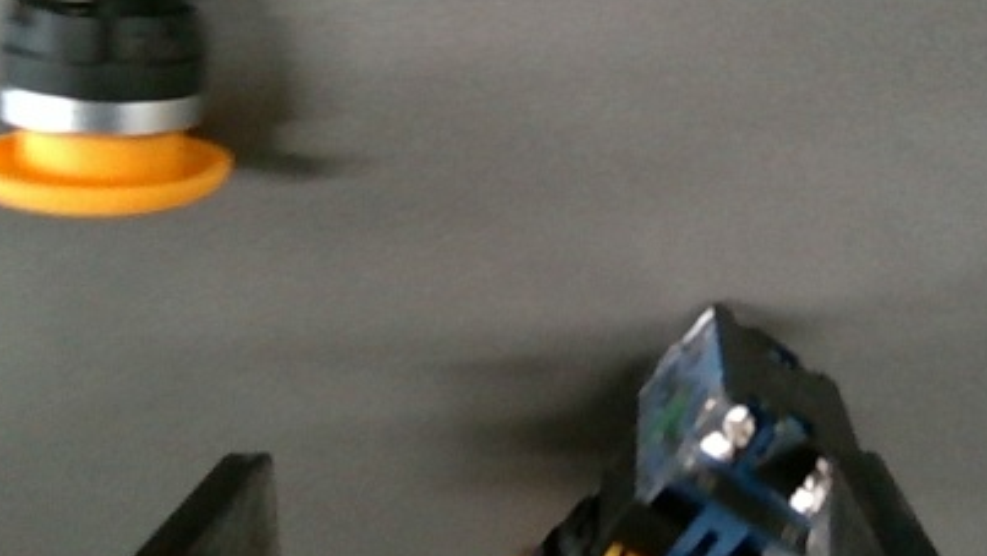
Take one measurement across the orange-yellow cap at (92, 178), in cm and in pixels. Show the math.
Actual size ≈ 1.2 cm
Edges: (92, 216), (93, 136)
Size in pixels = √((93 − 92)² + (216 − 136)²) = 80 px
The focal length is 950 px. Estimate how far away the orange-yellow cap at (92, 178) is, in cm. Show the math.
Depth = focal length × actual size ÷ size in pixels = 950 × 1.2 ÷ 80 = 14.2 cm
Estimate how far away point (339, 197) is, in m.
0.173
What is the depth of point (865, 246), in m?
0.172
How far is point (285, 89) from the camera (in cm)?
16.8
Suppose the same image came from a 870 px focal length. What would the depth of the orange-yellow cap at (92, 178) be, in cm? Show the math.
Depth = focal length × actual size ÷ size in pixels = 870 × 1.2 ÷ 80 = 13.1 cm
